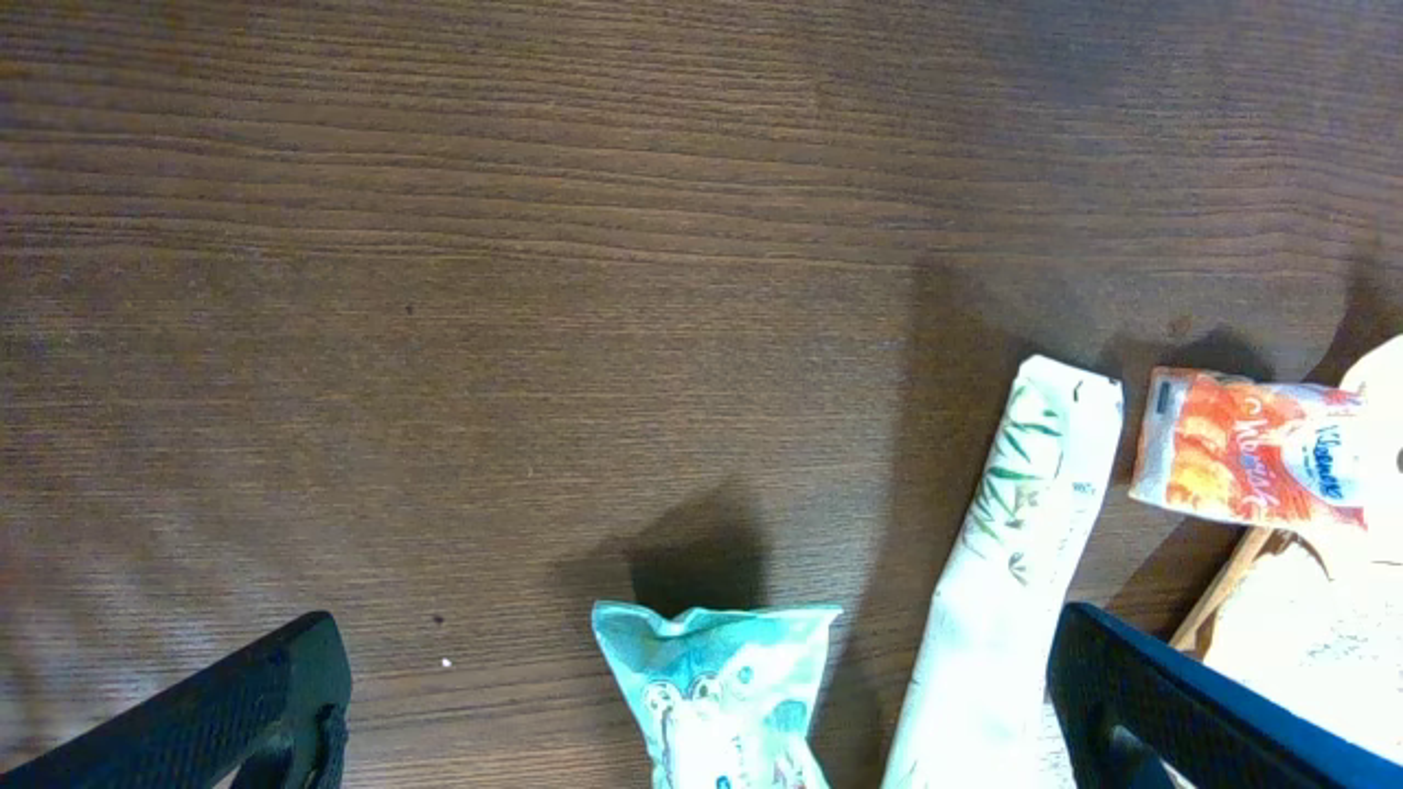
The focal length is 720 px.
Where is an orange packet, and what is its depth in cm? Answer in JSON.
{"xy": [1255, 459], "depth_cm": 25.4}
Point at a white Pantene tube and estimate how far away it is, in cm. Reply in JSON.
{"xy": [972, 704], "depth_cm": 25.0}
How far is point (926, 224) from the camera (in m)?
0.251
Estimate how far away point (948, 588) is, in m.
0.263
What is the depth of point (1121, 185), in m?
0.261
